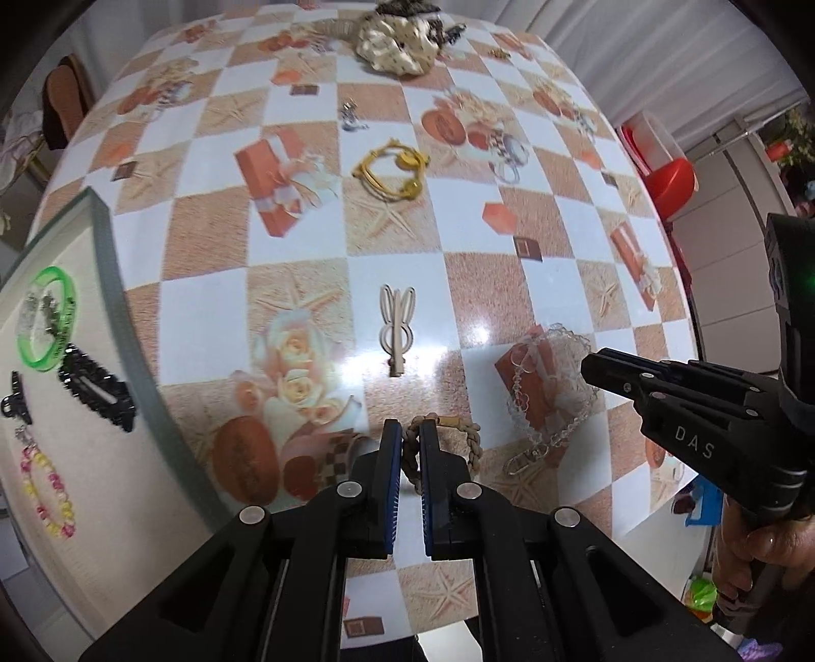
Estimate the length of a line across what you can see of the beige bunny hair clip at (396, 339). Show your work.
Actual size: about 5.4 cm
Opposite edges: (396, 377), (397, 290)
Size in the image = sqrt((397 - 396)^2 + (377 - 290)^2) = 87 px
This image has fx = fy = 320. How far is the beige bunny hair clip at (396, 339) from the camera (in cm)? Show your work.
Distance = focal length * actual size / size in the image = 320 * 5.4 / 87 = 19.9 cm
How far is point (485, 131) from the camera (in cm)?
24.6
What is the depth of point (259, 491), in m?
0.152
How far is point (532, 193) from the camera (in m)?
0.244
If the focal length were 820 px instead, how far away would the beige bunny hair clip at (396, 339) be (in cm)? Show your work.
Distance = focal length * actual size / size in the image = 820 * 5.4 / 87 = 50.9 cm
